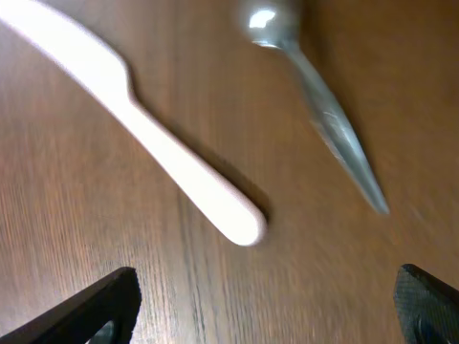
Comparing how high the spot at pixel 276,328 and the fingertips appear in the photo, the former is lower.
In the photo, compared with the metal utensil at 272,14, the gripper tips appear lower.
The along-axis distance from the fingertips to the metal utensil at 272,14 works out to 9.2 centimeters.
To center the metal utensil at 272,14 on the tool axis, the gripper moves 0.2 centimeters right and 7.5 centimeters up.
